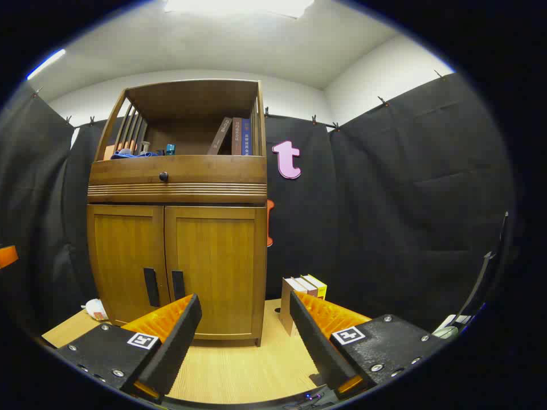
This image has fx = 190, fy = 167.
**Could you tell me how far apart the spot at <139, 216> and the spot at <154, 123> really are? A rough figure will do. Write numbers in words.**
Seventy-seven centimetres.

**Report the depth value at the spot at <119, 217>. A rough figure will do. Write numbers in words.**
Thirty-nine centimetres.

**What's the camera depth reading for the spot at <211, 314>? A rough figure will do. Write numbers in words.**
Forty-five centimetres.

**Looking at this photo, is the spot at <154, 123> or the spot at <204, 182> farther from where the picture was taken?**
The spot at <154, 123>.

